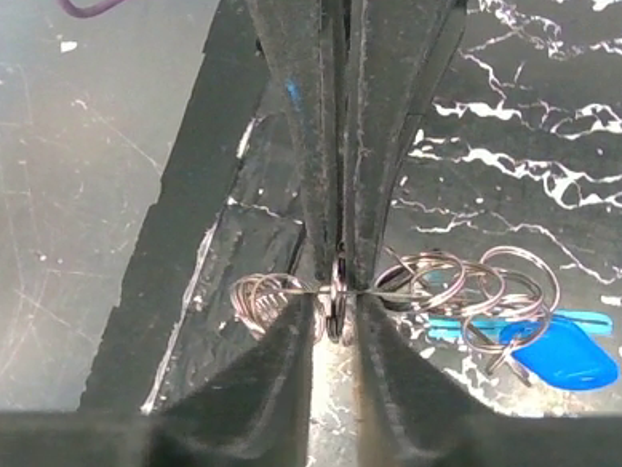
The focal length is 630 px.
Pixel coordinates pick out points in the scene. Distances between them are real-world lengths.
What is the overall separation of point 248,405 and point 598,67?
0.42 metres

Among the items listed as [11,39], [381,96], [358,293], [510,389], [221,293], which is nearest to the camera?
[381,96]

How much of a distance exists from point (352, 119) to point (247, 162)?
1.164ft

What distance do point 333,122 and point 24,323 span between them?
0.44 m

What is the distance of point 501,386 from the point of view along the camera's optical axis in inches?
15.92

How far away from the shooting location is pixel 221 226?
46.8cm

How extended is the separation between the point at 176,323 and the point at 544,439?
444 millimetres

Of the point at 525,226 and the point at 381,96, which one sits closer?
the point at 381,96

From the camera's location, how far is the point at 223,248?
1.529 ft

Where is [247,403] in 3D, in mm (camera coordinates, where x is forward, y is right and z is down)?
(83, -8, 22)

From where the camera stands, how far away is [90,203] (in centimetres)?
49.6

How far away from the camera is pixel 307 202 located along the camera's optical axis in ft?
0.44

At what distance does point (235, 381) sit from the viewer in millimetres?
91

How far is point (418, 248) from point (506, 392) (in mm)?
110

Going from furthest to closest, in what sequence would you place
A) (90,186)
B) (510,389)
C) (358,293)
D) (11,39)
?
(11,39) > (90,186) > (510,389) > (358,293)

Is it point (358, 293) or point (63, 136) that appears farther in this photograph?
point (63, 136)

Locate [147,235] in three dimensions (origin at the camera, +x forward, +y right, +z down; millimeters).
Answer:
(480, -123, 2)

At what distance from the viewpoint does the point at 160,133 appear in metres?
0.49

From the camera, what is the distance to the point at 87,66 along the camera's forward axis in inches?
20.35

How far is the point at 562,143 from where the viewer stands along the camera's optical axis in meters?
0.42

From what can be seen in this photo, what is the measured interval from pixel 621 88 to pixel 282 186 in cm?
24.6

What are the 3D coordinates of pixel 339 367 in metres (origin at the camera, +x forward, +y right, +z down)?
(0.431, 0.020, 0.091)

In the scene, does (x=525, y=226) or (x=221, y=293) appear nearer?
(x=525, y=226)
